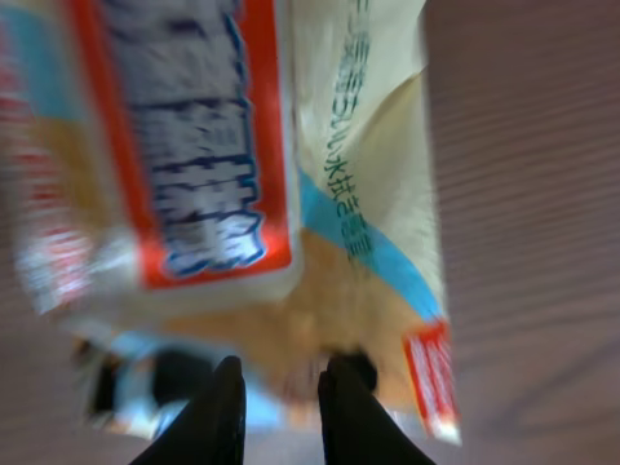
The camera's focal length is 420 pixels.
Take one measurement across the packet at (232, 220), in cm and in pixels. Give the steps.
Real size ≈ 14.1 cm
Edge pixels: (16, 220), (435, 220)
Size in pixels = 435 − 16 = 419 px
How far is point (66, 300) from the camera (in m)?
0.14
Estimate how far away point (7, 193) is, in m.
0.13
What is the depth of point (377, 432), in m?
0.06
